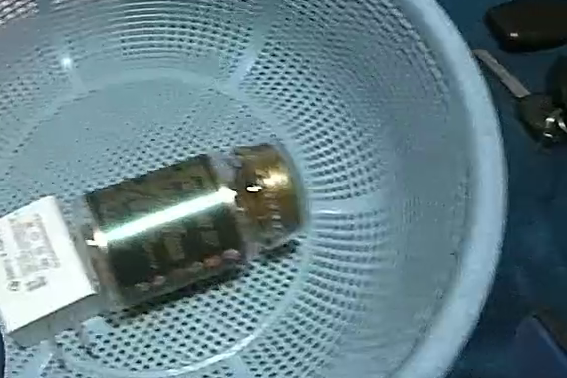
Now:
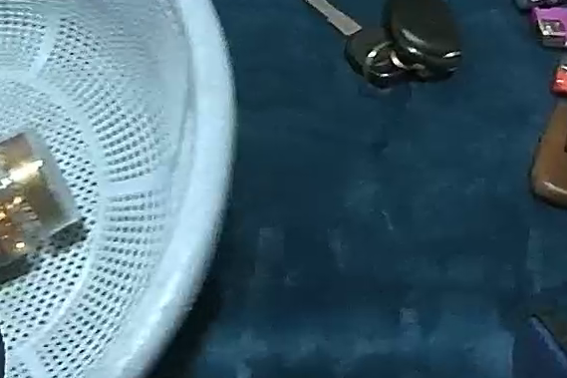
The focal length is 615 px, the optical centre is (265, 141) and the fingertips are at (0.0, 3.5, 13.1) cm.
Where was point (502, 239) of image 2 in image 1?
out of view
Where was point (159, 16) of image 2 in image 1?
[399, 51]
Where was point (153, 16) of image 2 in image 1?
[387, 50]
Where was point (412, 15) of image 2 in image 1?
out of view
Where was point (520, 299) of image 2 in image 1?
out of view
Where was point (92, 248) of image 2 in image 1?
[302, 261]
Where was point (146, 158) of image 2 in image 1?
[358, 181]
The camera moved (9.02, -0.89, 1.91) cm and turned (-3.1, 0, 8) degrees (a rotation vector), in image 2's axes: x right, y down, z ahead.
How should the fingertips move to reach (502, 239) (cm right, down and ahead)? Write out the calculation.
Match in image 1: out of view, so can't triangulate
Depth ≈ 23.1 cm
Right of the camera ≈ 9.5 cm
Down from the camera ≈ 3.9 cm
Offset = (right, down, depth) - fingertips = (9.5, 3.9, 23.1) - (0.0, 3.5, 13.1) = (9.5, 0.4, 10.0) cm
Between the fingers? no
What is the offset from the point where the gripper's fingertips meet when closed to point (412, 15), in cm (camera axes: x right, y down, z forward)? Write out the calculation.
Match in image 1: out of view, so can't triangulate
Depth ≈ 27.4 cm
Right of the camera ≈ 6.7 cm
Down from the camera ≈ -5.8 cm
Offset = (right, down, depth) - fingertips = (6.7, -5.8, 27.4) - (0.0, 3.5, 13.1) = (6.7, -9.3, 14.3) cm
Between the fingers? no
